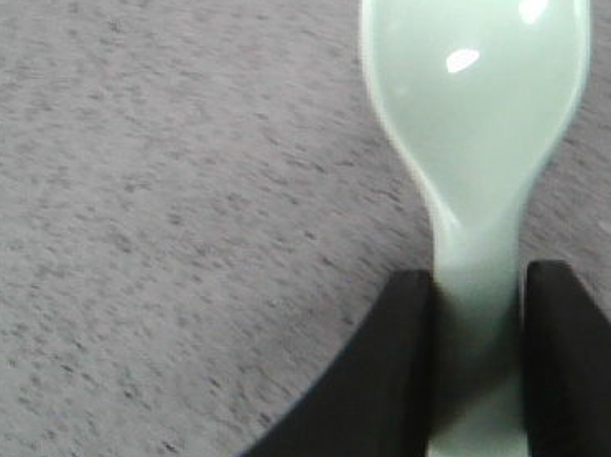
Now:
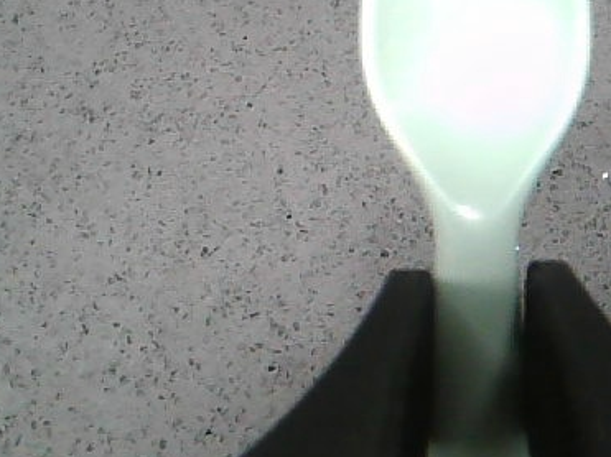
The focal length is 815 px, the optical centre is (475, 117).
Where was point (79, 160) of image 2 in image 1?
[115, 293]
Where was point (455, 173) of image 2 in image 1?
moved
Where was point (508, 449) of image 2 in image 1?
moved
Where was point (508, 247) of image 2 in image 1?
moved
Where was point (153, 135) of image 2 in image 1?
[198, 263]
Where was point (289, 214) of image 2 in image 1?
hidden
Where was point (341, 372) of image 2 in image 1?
on the gripper
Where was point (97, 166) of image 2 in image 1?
[136, 302]
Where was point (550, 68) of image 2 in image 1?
moved
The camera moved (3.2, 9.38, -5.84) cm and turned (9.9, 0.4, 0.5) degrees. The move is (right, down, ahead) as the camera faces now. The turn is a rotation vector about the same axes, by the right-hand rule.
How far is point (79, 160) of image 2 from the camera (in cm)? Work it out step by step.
Same point in image 1: (115, 293)
Lens distortion: small
Without the rotation = (115, 293) rotated by (-9.9, -0.4, -0.5) degrees = (90, 452)
Parallax in y = 452 - 160 = 292 px
Pixels from centre = 452 - 117 = 335 px
Depth = (focal length · move down - pixels from centre · move ahead) / parallax = (815 · 9.38 - 335 · (-5.84)) / 292 = (7644.7 - (-1956.4)) / 292 = 9601.1 / 292 = 32.9 cm
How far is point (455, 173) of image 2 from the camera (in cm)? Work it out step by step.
Same point in image 1: it moved, so can't triangulate
Depth by eye ≈ 11.9 cm
